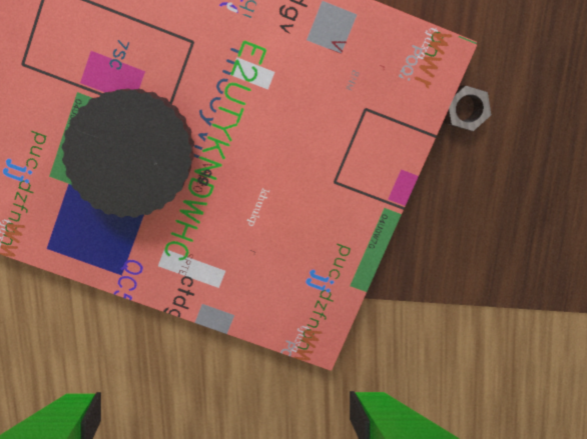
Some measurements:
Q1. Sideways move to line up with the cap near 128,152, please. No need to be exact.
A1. 1 inch left

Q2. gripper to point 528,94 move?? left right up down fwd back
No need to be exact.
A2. 4 inches right, 3 inches up and 2 inches forward

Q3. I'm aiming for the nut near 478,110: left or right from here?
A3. right

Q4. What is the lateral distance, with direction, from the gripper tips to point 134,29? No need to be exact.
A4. 1 inch left

